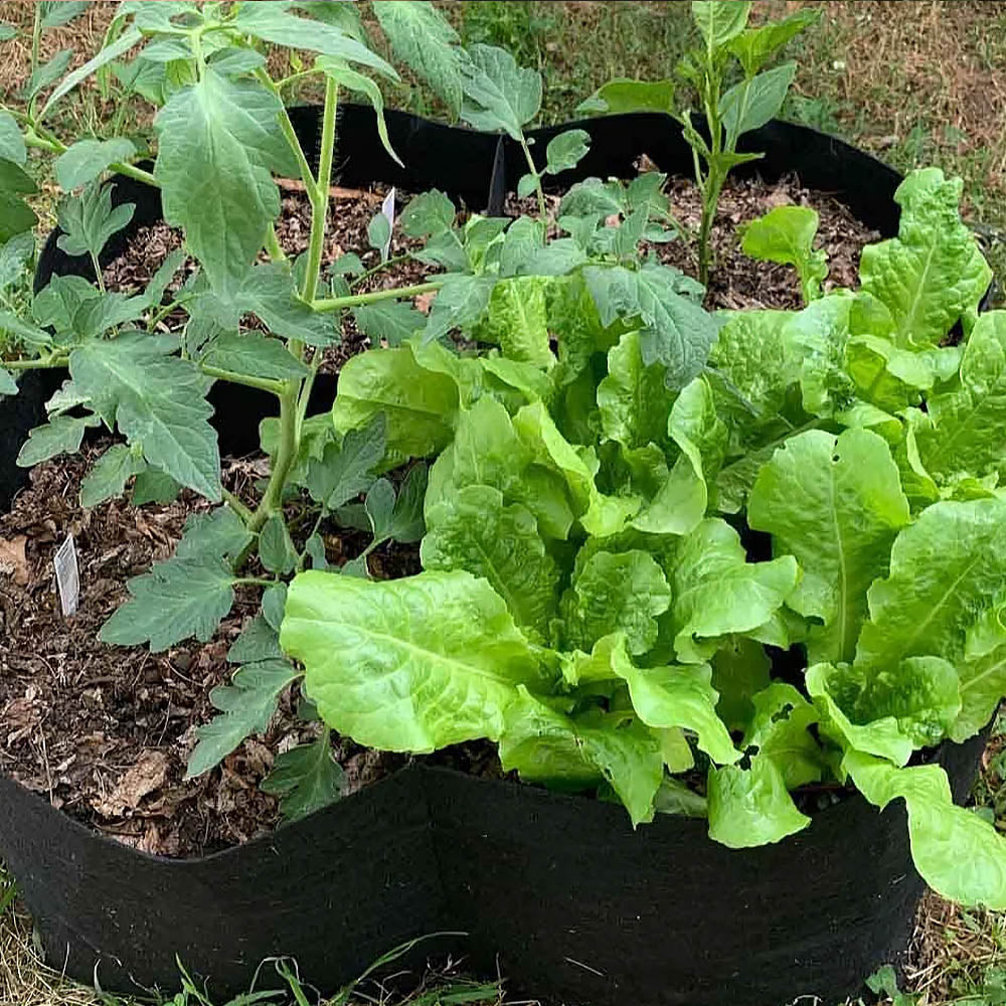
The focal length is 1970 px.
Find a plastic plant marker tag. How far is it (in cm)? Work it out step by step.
Location: (67, 577)
Edges: (66, 538), (69, 617)
Size in the image = sqrt((69 - 66)**2 + (617 - 538)**2) = 79 px
Physical size ~ 6.1 cm
Distance = focal length * physical size / size in the image = 1970 * 6.1 / 79 = 152.1 cm
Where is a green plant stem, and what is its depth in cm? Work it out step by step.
Location: (321, 192)
Edges: (309, 303), (333, 81)
Size in the image = sqrt((333 - 309)**2 + (303 - 81)**2) = 223 px
Physical size ~ 15.5 cm
Distance = focal length * physical size / size in the image = 1970 * 15.5 / 223 = 136.9 cm
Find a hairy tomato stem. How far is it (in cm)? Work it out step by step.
Location: (376, 297)
Edges: (311, 306), (443, 285)
Size in the image = sqrt((443 - 311)**2 + (306 - 285)**2) = 134 px
Physical size ~ 9.6 cm
Distance = focal length * physical size / size in the image = 1970 * 9.6 / 134 = 141.1 cm
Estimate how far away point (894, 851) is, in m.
1.395
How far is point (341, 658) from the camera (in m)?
1.263
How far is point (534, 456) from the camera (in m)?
1.418
